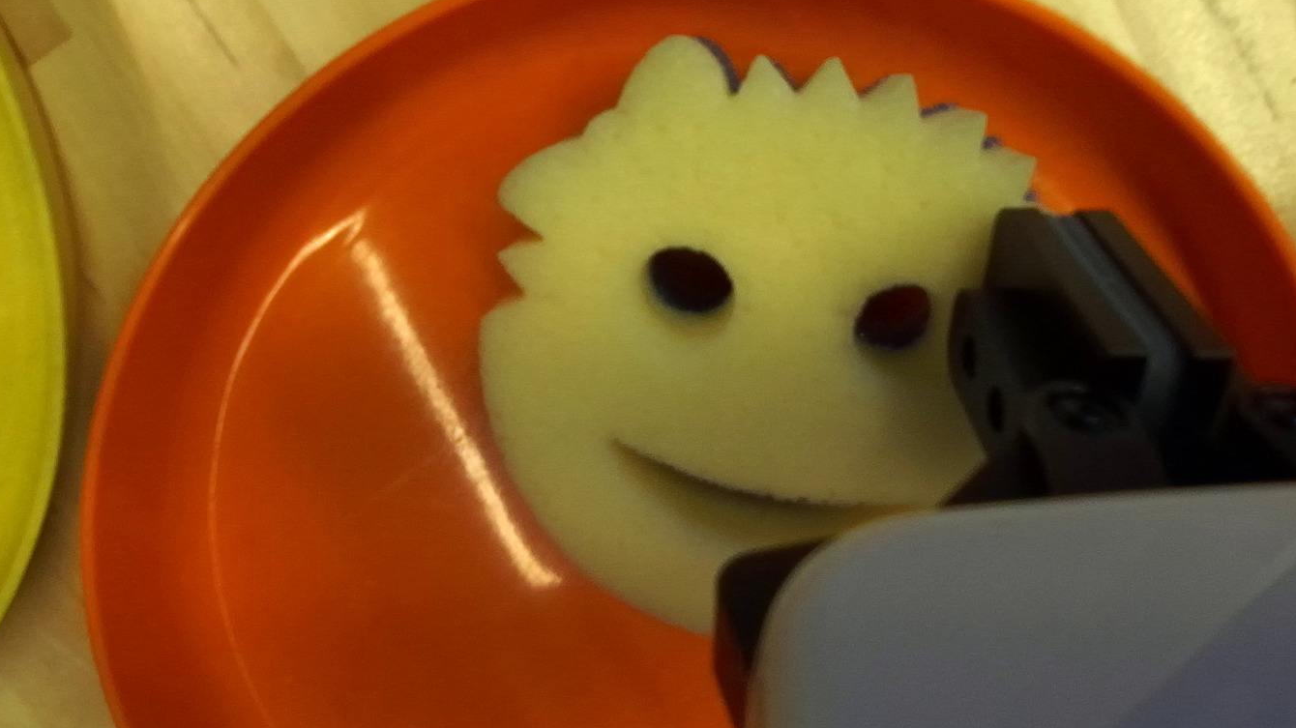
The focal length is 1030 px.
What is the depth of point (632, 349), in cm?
18.0
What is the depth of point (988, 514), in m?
0.08
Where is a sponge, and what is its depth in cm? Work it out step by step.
Location: (641, 386)
Endpoints: (680, 624), (789, 80)
Size in the image = √((789 − 680)² + (624 − 80)²) = 555 px
True size ≈ 9.9 cm
Depth = focal length × true size / size in the image = 1030 × 9.9 / 555 = 18.4 cm
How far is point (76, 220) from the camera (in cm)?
21.4
